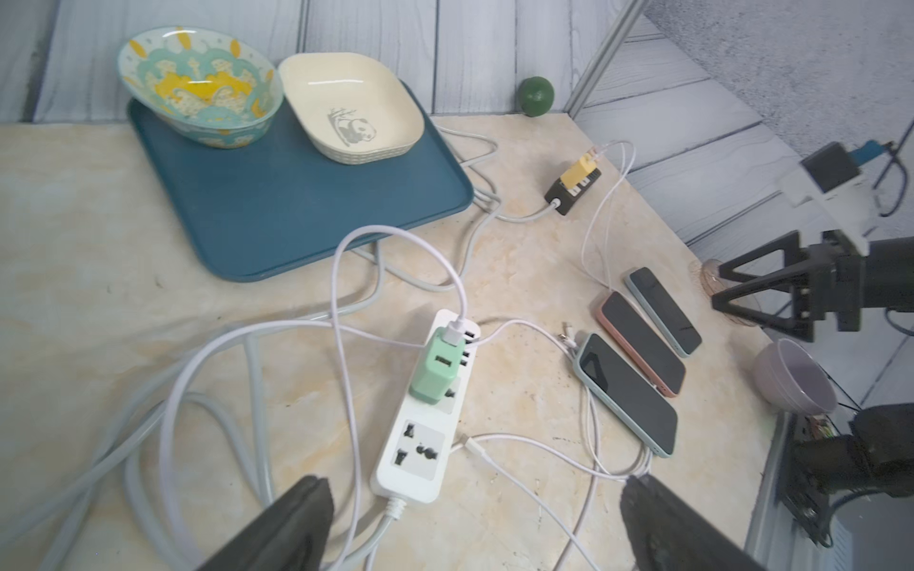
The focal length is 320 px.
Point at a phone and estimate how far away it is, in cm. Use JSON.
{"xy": [620, 387], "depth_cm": 38.0}
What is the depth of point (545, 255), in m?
0.464
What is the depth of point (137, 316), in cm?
23.7
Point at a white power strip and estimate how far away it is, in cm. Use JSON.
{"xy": [407, 477], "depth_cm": 22.9}
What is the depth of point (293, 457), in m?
0.232
